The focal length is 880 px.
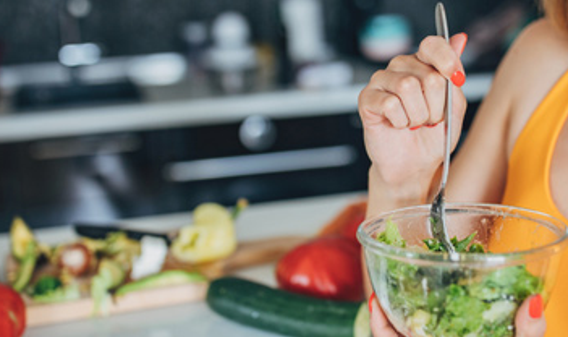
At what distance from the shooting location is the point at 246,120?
279 cm

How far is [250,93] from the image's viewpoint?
2797 millimetres

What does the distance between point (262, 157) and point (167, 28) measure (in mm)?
740

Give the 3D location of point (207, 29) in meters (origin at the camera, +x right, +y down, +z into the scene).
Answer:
(-0.28, -0.51, 3.26)

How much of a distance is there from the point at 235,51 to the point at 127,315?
6.04 ft

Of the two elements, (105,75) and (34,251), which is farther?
(105,75)

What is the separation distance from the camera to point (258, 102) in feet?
9.04

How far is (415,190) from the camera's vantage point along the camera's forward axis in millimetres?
1189

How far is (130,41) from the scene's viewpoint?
10.7 feet

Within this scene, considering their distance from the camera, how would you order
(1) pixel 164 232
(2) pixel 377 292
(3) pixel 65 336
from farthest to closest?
(1) pixel 164 232 > (3) pixel 65 336 > (2) pixel 377 292

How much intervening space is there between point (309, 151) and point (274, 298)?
1620mm

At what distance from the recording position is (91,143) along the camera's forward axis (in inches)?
107

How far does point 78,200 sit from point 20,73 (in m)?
0.69

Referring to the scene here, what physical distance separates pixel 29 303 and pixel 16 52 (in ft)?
6.67

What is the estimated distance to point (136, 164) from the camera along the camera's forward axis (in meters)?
2.75

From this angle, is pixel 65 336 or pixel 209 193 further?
pixel 209 193

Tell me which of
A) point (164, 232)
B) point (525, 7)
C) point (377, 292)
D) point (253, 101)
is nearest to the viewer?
point (377, 292)

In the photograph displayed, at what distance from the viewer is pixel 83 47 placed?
318 centimetres

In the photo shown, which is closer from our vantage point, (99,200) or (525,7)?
(99,200)

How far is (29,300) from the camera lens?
1327mm

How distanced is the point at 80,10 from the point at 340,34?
0.95 m

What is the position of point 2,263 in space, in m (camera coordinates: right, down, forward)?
(-0.49, 0.16, 1.57)

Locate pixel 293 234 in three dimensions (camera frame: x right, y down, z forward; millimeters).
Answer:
(18, 120, 1626)
